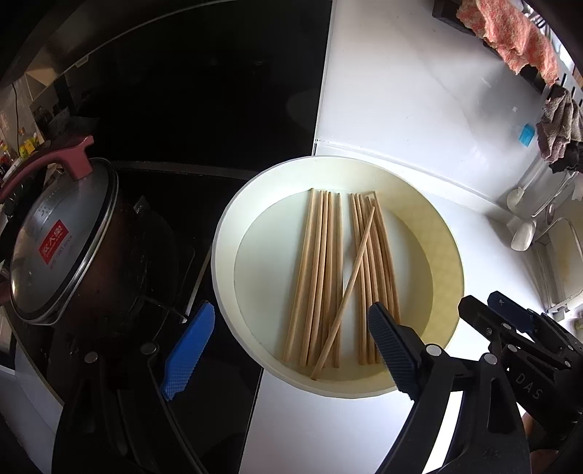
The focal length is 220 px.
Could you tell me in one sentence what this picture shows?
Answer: An open gripper with blue pads is over a kitchen counter, where a round cream dish holds a number of thin wooden sticks, with a lidded pot to the left.
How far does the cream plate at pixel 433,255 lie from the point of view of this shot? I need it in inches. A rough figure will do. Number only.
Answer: 10
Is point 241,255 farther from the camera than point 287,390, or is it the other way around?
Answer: point 241,255
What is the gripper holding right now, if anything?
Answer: Nothing, it's open
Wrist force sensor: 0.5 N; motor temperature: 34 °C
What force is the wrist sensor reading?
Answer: The wrist force sensor reads 0.5 N.
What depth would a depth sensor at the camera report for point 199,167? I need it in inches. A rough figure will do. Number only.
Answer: 14
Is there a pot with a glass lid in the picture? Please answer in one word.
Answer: Yes
